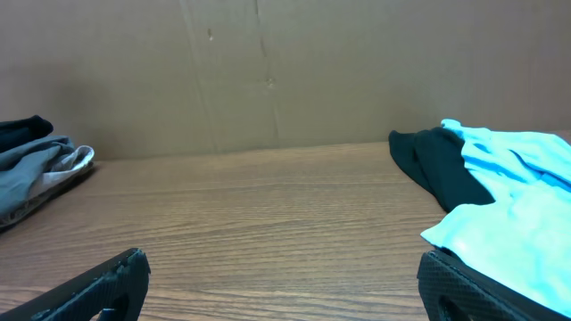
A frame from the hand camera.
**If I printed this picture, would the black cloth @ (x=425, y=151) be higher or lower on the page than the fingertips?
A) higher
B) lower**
A

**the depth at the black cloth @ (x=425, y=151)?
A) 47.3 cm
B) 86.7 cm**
A

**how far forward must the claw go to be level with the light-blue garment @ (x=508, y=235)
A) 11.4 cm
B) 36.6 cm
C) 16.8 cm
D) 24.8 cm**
C

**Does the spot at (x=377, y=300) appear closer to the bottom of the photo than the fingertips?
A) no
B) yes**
B

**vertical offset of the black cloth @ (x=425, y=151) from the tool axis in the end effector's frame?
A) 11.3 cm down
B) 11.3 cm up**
A

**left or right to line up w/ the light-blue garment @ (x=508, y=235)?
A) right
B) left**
A

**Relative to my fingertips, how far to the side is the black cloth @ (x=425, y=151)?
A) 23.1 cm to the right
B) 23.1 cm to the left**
A

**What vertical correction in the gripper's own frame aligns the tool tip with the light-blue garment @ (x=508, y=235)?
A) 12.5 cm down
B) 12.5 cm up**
A

